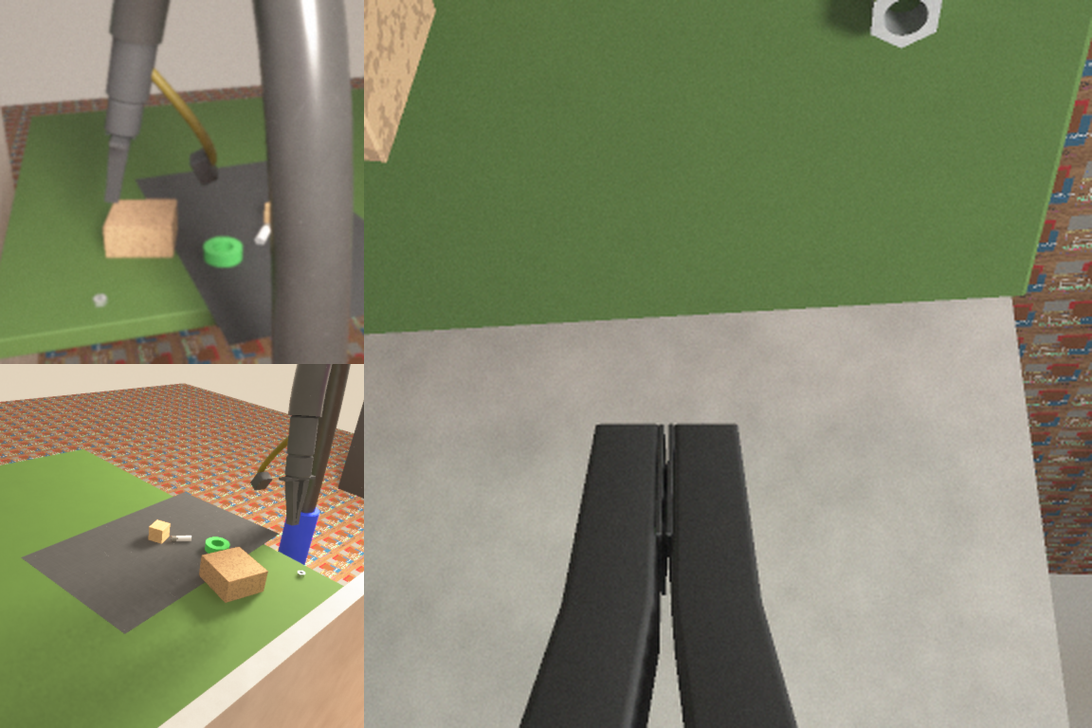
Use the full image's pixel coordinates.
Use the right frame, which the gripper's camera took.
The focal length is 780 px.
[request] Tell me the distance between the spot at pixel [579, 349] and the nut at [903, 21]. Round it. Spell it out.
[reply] twenty-nine centimetres
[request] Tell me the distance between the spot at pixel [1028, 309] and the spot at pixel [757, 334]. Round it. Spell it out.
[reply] one hundred fifty-seven centimetres
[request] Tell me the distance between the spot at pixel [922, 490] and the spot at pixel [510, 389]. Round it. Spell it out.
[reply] twenty-three centimetres
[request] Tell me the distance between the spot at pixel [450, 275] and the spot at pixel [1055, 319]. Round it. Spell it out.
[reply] one hundred seventy-nine centimetres
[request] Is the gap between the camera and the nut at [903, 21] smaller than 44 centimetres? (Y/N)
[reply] Y
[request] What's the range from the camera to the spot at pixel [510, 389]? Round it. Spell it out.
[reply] forty-five centimetres
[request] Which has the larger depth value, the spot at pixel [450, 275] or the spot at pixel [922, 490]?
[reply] the spot at pixel [922, 490]
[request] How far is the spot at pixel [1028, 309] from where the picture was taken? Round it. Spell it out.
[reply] one hundred eighty-five centimetres
